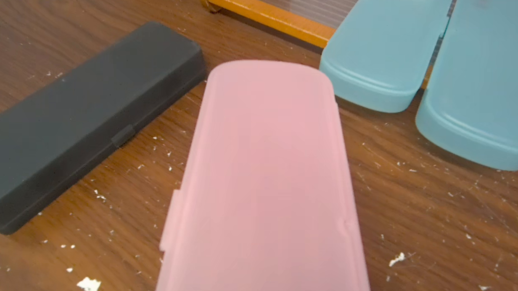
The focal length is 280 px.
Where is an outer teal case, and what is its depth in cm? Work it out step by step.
Location: (379, 50)
Edge pixels: (348, 13), (434, 49)
Size in the image = sqrt((434 - 348)**2 + (49 - 13)**2) = 93 px
Real size ~ 8.0 cm
Distance = focal length * real size / size in the image = 280 * 8.0 / 93 = 24.1 cm
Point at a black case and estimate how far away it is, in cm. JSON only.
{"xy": [6, 169], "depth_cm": 18.5}
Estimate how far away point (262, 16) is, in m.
0.280
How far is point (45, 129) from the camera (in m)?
0.204
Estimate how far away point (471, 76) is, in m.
0.212
